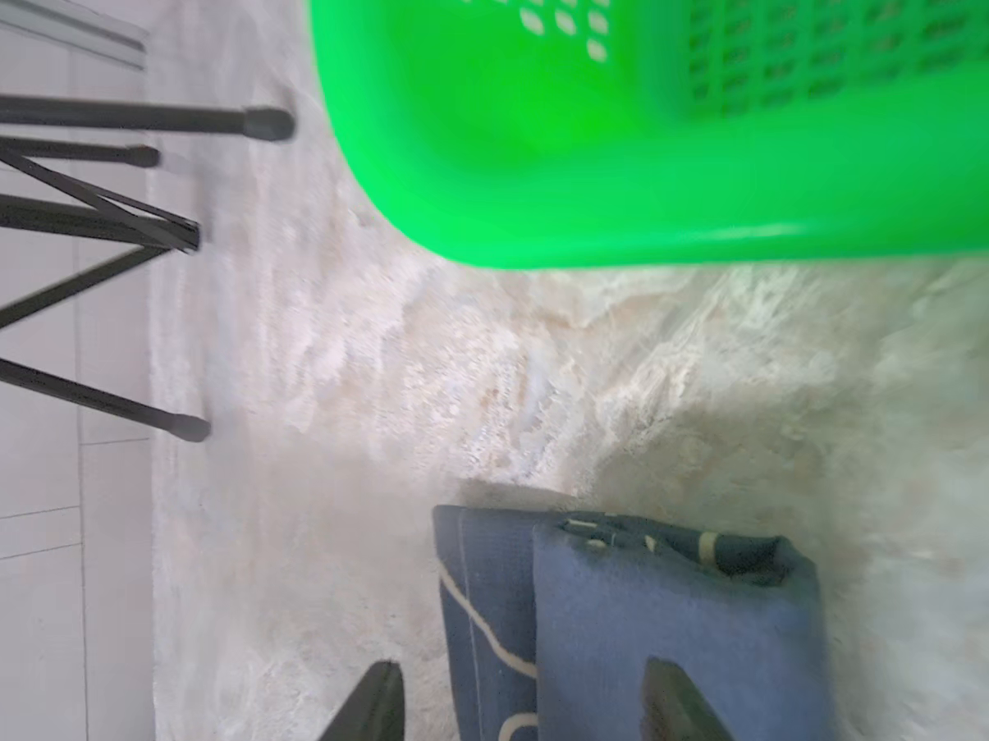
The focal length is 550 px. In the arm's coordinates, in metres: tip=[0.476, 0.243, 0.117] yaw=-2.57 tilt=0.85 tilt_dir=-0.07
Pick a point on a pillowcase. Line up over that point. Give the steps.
Pillowcase: at (679, 617)
Going straight down, the gripper lands at: (721, 559)
Error right in the image ≈ -0.006 m
Error up in the image ≈ -0.013 m
Image right, in the arm's axes = (cos(yaw), sin(yaw)) = (cos(-2.57), sin(-2.57)) = (-0.841, -0.541)
Image up, in the arm's axes = (-sin(yaw), cos(yaw)) = (0.541, -0.841)
Move = error right · image right + error up · image up = -0.006 · (-0.841, -0.541) + (-0.013) · (0.541, -0.841) = (-0.002, 0.014) m
Goal = tip + move = (0.476, 0.243) + (-0.002, 0.014) = (0.474, 0.257) m
Distance to move = √((-0.002)² + 0.014²) = 0.014 m
Lined up before the move (within 0.02 m)? 0.014 < 0.02, so yes
